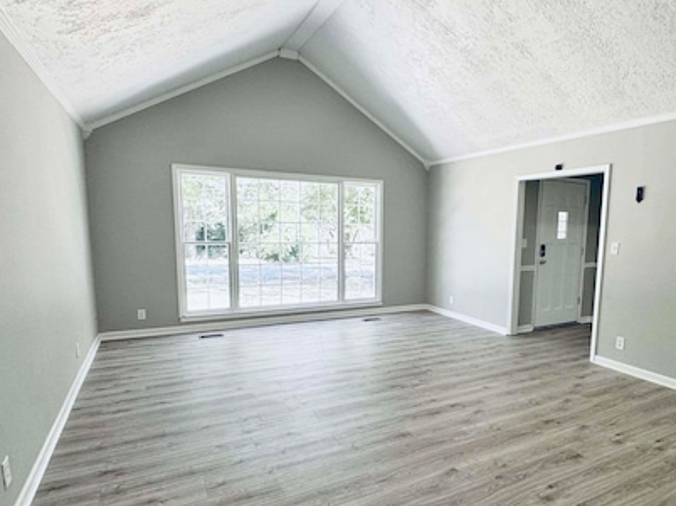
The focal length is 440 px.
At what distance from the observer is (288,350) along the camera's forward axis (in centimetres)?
495

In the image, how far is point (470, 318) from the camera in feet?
20.1

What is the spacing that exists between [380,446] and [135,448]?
1.53 m

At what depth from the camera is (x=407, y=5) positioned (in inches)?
162

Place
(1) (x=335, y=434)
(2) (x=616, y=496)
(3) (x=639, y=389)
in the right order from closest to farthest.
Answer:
(2) (x=616, y=496), (1) (x=335, y=434), (3) (x=639, y=389)

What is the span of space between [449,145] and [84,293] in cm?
473

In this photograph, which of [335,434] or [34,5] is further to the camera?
[335,434]

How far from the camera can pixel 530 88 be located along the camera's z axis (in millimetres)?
4165

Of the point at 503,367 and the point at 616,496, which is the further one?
the point at 503,367

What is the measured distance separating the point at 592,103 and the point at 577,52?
64 centimetres

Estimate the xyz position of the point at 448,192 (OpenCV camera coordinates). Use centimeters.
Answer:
(177, -92, 663)

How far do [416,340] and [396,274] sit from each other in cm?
186

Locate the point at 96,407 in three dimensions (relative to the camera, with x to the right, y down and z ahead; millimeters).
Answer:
(-1759, 1183, 3554)

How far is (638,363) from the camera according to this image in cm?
377

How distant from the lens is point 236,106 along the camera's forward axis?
235 inches

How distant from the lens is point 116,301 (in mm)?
5630

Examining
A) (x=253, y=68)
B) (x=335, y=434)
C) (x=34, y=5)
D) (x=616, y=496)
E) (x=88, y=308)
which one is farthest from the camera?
(x=253, y=68)

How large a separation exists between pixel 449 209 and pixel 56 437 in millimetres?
5349

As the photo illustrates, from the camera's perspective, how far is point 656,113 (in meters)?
3.58

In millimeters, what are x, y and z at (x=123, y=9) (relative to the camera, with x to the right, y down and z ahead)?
(-1171, -1374, 2810)

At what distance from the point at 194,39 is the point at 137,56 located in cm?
48

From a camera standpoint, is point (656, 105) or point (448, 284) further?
point (448, 284)

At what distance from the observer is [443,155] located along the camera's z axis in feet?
21.5
